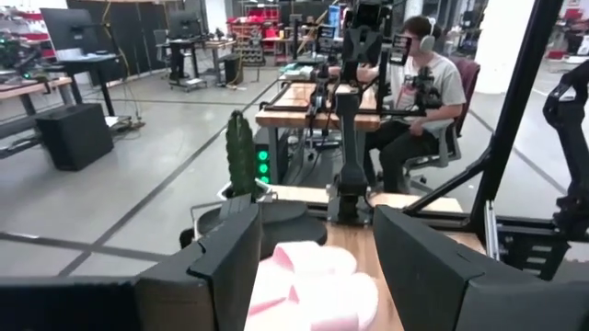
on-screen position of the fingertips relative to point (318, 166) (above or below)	below
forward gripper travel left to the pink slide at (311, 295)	23.7 centimetres
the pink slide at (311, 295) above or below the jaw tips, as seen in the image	below
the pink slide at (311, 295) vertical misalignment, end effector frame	down 25.7 centimetres
